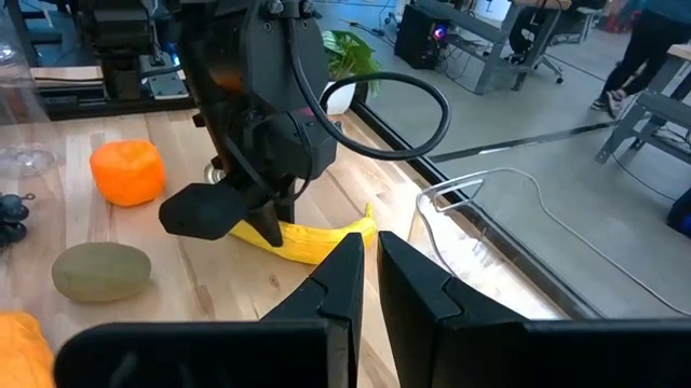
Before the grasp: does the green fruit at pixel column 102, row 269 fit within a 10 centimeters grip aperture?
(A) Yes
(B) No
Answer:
(A) Yes
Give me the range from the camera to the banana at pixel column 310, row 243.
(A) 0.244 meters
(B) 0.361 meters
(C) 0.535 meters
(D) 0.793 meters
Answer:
(B) 0.361 meters
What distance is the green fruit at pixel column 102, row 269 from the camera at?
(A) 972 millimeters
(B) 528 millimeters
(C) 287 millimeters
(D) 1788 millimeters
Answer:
(C) 287 millimeters
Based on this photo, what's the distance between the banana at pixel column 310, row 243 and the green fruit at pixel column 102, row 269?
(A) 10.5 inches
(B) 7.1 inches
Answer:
(B) 7.1 inches
